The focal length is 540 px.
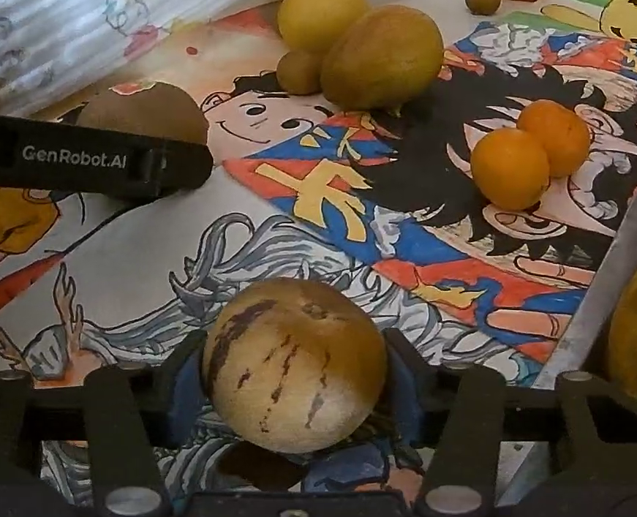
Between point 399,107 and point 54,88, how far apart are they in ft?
0.64

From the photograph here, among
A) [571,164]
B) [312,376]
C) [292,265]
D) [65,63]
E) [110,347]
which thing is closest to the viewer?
[312,376]

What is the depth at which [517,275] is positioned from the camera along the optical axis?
0.641 feet

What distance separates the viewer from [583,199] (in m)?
0.23

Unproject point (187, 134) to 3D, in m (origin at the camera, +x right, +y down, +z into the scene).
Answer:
(-0.057, -0.054, 0.230)

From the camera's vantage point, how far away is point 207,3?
0.30 meters

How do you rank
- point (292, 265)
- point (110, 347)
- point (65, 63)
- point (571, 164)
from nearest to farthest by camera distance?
point (110, 347) < point (292, 265) < point (571, 164) < point (65, 63)

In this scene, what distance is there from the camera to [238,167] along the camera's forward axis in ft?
0.80

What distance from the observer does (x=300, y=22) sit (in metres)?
0.32

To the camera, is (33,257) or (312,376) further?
(33,257)

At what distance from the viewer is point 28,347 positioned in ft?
0.58

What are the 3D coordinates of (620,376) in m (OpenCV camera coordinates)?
(0.084, 0.034, 0.134)

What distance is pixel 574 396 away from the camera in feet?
0.27

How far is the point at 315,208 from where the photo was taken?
22.6 cm

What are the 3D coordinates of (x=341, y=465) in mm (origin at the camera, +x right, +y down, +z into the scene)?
(7, 56, 142)

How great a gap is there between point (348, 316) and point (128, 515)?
2.99 inches

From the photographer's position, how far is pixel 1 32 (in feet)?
0.74

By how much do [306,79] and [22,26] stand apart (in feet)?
0.53

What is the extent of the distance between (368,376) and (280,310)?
24 millimetres

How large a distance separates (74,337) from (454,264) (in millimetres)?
142

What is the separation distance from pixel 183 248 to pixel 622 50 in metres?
0.30

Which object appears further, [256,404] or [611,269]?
[611,269]

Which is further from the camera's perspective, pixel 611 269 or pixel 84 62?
pixel 84 62
